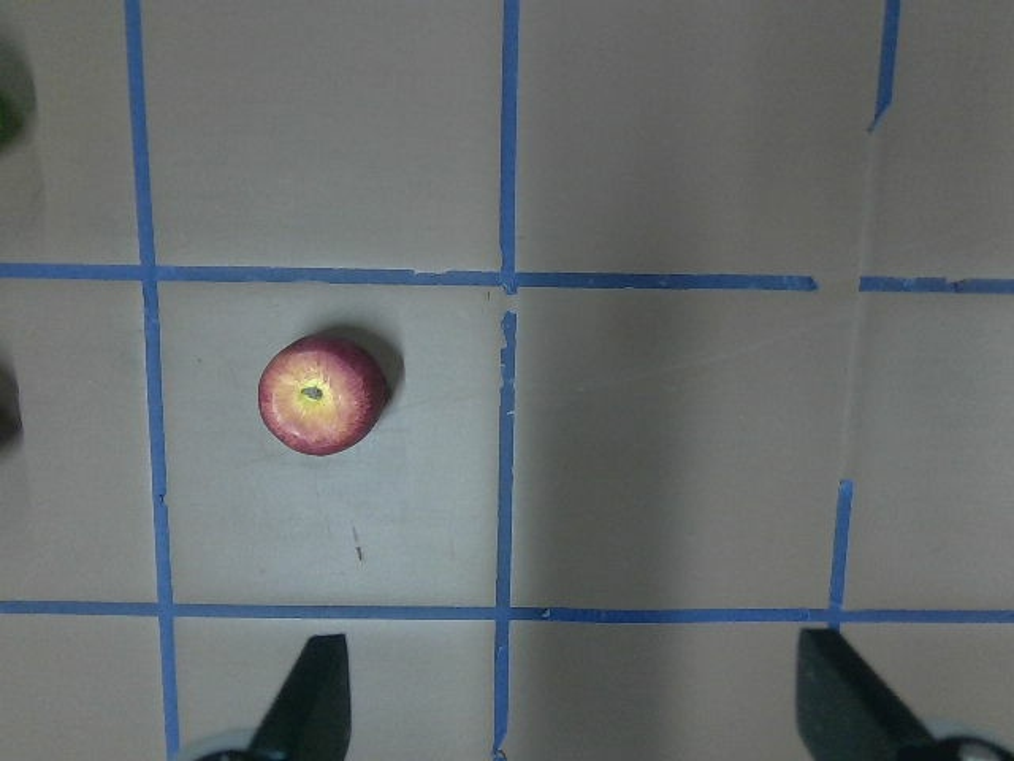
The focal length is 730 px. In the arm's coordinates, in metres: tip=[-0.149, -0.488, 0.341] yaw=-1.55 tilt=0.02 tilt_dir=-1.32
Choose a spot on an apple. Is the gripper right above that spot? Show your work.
Apple: pixel (322, 392)
Going straight down, the gripper lands at: (523, 412)
Offset right in the image ≈ -0.122 m
Offset up in the image ≈ 0.025 m
Image right, in the arm's axes = (cos(yaw), sin(yaw)) = (cos(-1.55), sin(-1.55)) = (0.021, -1.000)
Image up, in the arm's axes = (-sin(yaw), cos(yaw)) = (1.000, 0.021)
Move = offset right · image right + offset up · image up = -0.122 · (0.021, -1.000) + 0.025 · (1.000, 0.021) = (0.022, 0.123) m
Goal = tip + move = (-0.149, -0.488) + (0.022, 0.123) = (-0.127, -0.365) m
Distance to move = √(0.022² + 0.123²) = 0.125 m
Lined up (within 0.02 m)? 0.125 ≥ 0.02, so no
